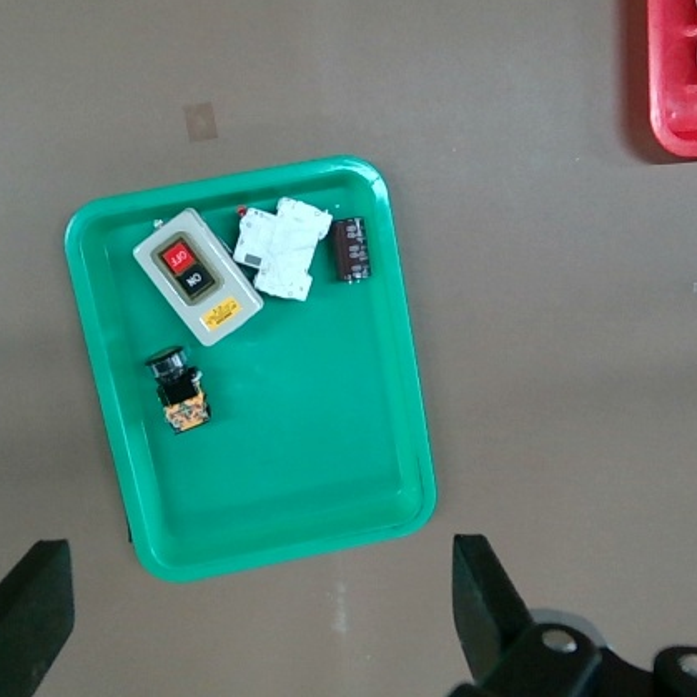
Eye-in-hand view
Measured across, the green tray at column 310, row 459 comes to 262 mm.
